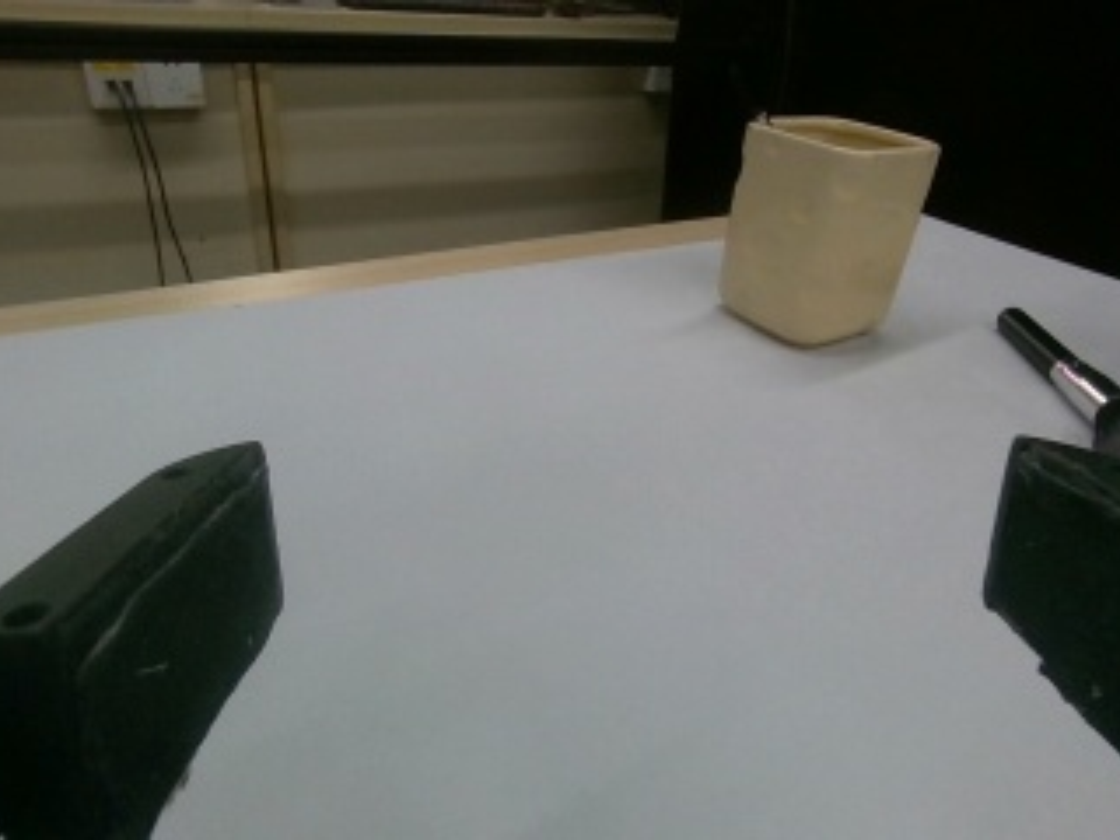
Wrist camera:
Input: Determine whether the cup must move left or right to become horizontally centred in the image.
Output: Left
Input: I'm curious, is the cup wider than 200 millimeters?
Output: No
